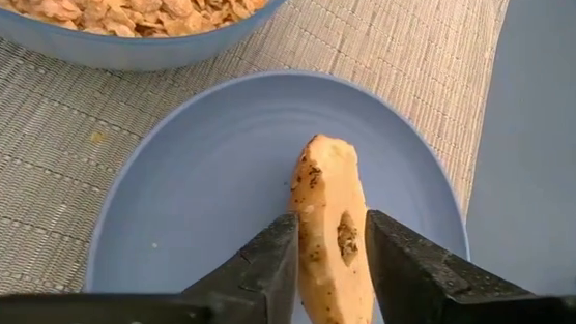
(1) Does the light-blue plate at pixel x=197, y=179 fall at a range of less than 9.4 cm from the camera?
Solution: no
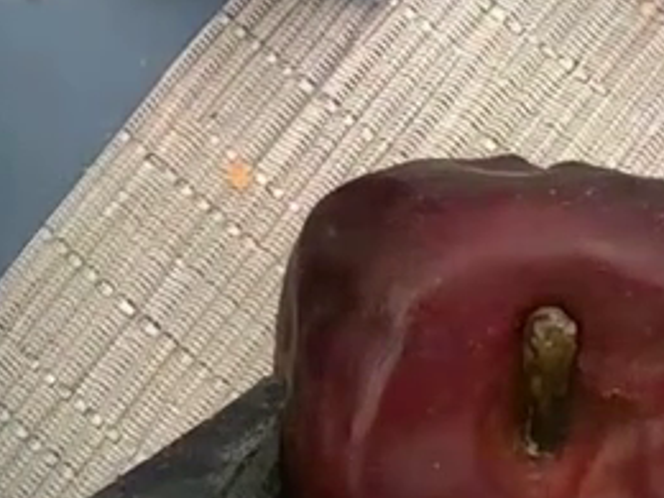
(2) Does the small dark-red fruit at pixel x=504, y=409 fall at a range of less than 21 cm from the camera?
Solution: yes
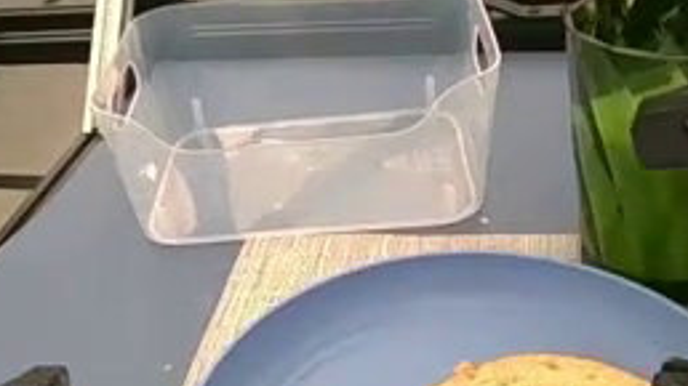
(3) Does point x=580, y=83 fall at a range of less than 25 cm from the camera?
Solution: no
